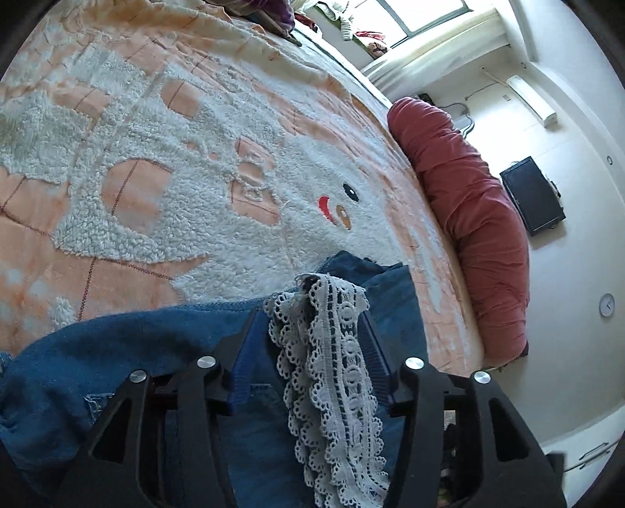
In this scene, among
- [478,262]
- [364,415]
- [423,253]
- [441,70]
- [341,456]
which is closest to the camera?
[341,456]

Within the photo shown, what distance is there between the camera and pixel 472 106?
2196mm

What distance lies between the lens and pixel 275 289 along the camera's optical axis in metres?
0.167

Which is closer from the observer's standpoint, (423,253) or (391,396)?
(391,396)

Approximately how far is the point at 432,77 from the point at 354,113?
9.410 feet

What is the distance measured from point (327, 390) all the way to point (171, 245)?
0.123m

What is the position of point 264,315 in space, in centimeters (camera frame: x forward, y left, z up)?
(11.5, 2.2, -2.8)

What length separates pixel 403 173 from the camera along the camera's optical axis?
635mm

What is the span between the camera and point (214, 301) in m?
0.130

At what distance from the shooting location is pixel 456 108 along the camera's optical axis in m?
2.415

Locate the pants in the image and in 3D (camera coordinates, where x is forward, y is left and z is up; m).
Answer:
(117, 351), at (0.064, 0.073, -0.036)

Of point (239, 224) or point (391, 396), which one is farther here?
point (239, 224)

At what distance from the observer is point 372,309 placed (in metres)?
0.195

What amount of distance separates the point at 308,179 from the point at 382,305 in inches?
6.10

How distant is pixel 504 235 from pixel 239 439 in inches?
34.28

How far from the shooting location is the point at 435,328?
349mm

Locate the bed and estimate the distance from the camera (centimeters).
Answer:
(156,156), 13.3 centimeters

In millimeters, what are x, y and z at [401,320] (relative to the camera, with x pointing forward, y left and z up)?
(217, -89, -61)

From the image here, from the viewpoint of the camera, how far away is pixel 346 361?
0.446 ft
